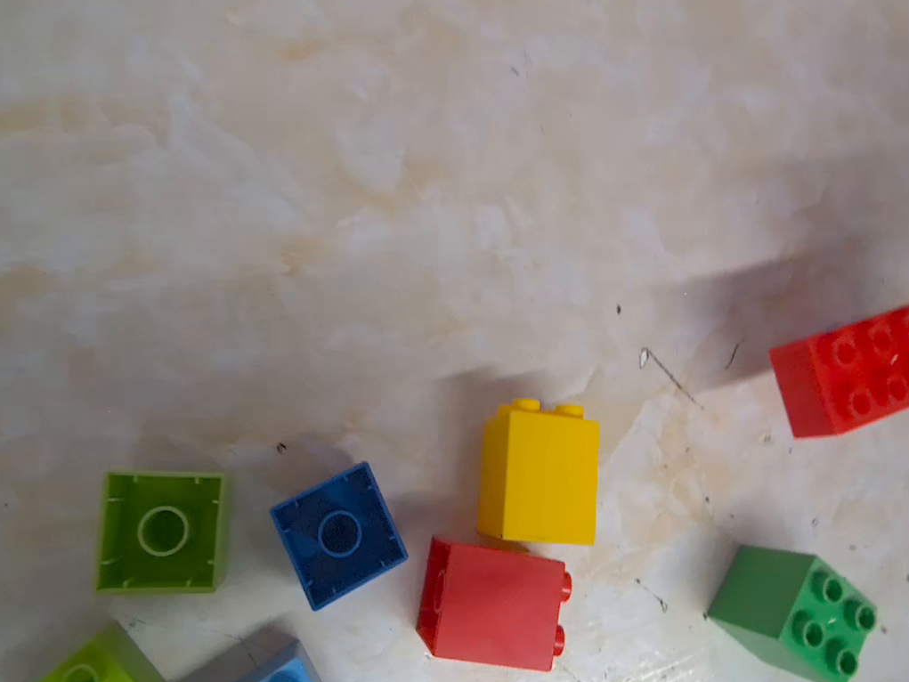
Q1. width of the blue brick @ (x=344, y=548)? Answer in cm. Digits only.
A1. 3.2

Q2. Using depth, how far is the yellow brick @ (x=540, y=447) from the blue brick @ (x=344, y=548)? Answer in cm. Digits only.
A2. 6.8

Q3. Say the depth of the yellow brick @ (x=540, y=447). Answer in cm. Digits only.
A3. 19.3

